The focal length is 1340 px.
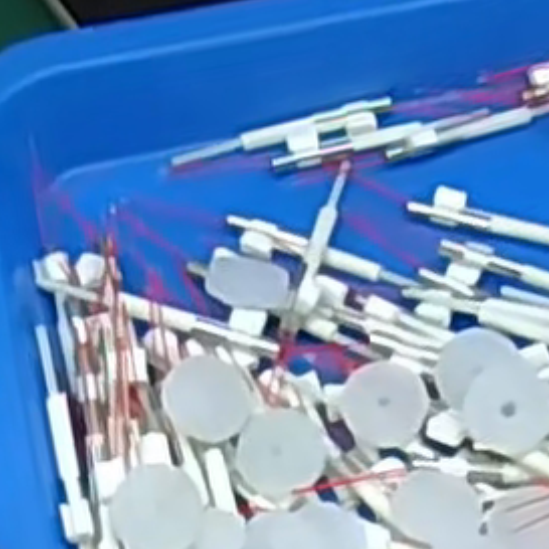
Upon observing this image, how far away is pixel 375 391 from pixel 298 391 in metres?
0.022

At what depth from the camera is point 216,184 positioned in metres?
0.379

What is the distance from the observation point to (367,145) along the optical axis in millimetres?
381

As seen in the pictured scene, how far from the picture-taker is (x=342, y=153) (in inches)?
15.01

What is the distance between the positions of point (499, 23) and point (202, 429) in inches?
6.16

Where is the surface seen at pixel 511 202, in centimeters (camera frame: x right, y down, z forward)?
(6.6, -2.0, 37.4)

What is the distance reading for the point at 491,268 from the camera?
0.354 m

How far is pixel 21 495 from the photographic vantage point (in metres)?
0.303

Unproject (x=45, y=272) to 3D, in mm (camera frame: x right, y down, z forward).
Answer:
(-59, 0, 352)

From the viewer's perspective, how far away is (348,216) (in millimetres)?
369

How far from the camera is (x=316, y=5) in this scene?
0.398 meters

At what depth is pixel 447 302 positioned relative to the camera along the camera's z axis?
349 millimetres

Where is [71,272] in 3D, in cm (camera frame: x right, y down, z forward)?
(-5.2, 0.0, 35.3)

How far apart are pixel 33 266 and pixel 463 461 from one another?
0.122 m

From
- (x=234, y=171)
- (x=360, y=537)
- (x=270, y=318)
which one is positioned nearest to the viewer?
(x=360, y=537)

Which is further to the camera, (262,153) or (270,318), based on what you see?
(262,153)

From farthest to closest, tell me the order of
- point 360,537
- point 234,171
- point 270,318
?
point 234,171 > point 270,318 > point 360,537

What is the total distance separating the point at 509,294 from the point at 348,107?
0.078 meters

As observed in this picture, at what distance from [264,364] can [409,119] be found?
9.2 centimetres

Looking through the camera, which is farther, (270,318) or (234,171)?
(234,171)

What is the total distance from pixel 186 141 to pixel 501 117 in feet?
0.295

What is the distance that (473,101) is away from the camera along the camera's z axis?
38.8 centimetres

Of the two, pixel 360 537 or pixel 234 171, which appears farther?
pixel 234 171
